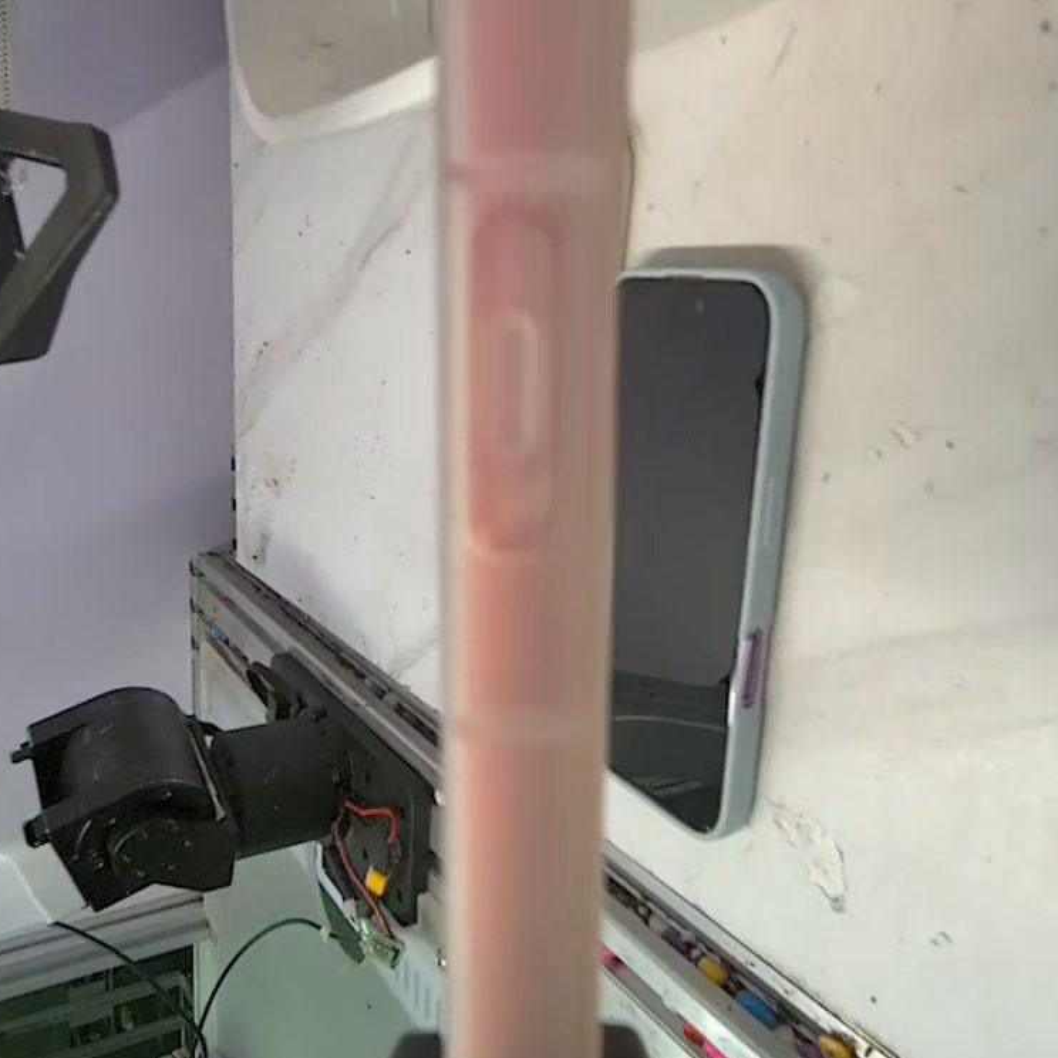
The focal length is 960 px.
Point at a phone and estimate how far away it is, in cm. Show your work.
Position in the image: (710, 327)
Opposite edges: (700, 833), (713, 270)
Span in pixels = √((713 - 700)² + (833 - 270)²) = 563 px
True span ≈ 14.8 cm
Distance = focal length · true span / span in pixels = 960 · 14.8 / 563 = 25.2 cm
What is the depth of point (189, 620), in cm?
78.9
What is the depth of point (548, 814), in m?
0.061
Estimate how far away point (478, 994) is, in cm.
6.4
